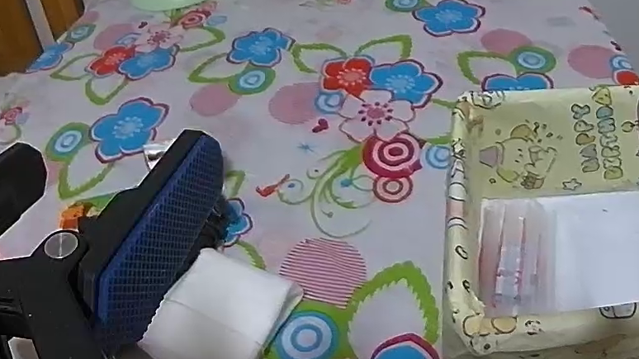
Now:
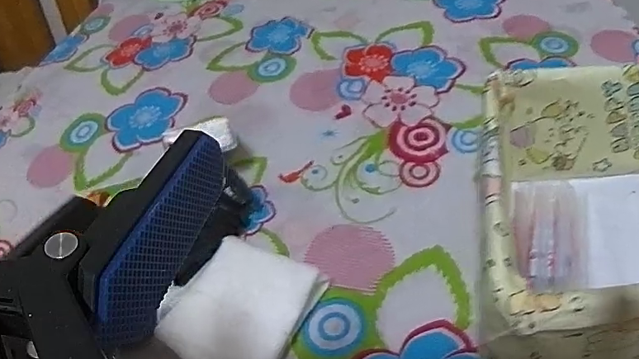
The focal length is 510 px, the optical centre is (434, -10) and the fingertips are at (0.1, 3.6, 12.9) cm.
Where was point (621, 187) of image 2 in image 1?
[591, 206]
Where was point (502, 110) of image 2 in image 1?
[470, 131]
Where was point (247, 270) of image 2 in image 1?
[223, 282]
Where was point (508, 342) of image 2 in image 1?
out of view
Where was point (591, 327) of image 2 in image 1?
[547, 349]
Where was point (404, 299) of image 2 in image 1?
[374, 312]
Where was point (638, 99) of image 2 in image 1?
[607, 121]
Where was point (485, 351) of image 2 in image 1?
out of view
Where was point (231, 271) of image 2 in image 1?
[208, 283]
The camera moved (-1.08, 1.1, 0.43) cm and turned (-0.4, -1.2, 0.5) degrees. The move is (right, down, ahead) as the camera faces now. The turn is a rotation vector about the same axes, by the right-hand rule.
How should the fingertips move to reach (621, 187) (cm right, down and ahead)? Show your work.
In image 1: (591, 206)
Lens distortion: too large to triangulate
Depth ≈ 30.2 cm
Right of the camera ≈ 12.3 cm
Down from the camera ≈ 13.0 cm
Offset = (right, down, depth) − fingertips = (12.3, 13.0, 30.2) − (0.1, 3.6, 12.9) = (12.2, 9.4, 17.3) cm
Would closing now pinch that exact spot? no
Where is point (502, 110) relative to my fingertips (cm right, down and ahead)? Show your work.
In image 1: (470, 131)
Lens distortion: small
With the camera's turn undone = (470, 131) rotated by (0.4, 1.2, -0.5) degrees = (482, 127)
Shift in x = 482 − 502 = -20 px
Pixels from centre = 482 − 434 = 48 px
Depth = (focal length × move right − pixels from centre × move ahead) / shift = (510 × (-1.08) − 48 × 0.43) / (-20) = (-550.8 − 20.64) / (-20) = -571.44 / (-20) = 28.6 cm
Right of the camera ≈ 3.9 cm
Down from the camera ≈ 6.9 cm
Offset = (right, down, depth) − fingertips = (3.9, 6.9, 28.6) − (0.1, 3.6, 12.9) = (3.8, 3.3, 15.7) cm
Would closing now pinch that exact spot? no
